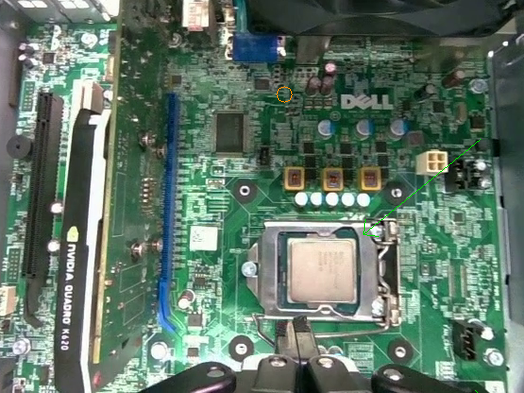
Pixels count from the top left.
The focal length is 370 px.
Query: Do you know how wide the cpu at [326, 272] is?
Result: Approx. 3.2 cm
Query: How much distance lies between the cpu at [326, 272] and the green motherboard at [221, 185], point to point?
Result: Approx. 6.5 cm
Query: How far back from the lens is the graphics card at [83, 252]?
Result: Approx. 11.3 cm
